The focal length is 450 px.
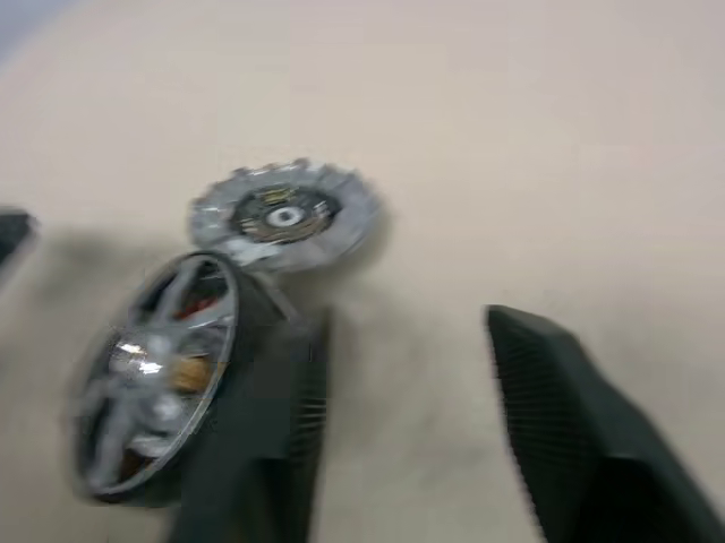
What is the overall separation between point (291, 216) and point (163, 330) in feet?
0.275

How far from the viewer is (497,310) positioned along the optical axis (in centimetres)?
9.9

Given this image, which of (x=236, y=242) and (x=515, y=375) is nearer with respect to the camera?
(x=515, y=375)

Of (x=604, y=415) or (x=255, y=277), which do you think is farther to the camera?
(x=255, y=277)

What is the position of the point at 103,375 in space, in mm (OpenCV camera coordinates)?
(-99, 40, 172)

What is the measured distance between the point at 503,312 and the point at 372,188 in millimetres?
163

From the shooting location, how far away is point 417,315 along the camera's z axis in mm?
191

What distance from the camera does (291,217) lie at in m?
0.222

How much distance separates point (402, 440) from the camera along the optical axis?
14.3 centimetres

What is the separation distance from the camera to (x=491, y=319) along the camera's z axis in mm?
101

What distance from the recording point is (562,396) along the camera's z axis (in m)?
0.069

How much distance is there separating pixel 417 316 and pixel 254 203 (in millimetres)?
103

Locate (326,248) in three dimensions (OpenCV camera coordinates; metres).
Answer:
(-0.014, -0.011, 0.199)

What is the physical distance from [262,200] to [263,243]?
3.5 centimetres

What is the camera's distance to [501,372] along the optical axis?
0.095 meters

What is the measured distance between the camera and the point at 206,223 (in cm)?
21.7

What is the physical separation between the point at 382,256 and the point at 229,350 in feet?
0.324

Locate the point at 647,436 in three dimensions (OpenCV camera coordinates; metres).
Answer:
(0.041, 0.023, 0.063)

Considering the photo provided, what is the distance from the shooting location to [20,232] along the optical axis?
17.2 centimetres

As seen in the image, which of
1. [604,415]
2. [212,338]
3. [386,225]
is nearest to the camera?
[604,415]

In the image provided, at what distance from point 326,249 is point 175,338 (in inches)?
2.86

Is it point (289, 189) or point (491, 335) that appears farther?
point (289, 189)

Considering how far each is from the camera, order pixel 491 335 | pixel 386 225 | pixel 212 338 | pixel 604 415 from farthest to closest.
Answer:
1. pixel 386 225
2. pixel 212 338
3. pixel 491 335
4. pixel 604 415
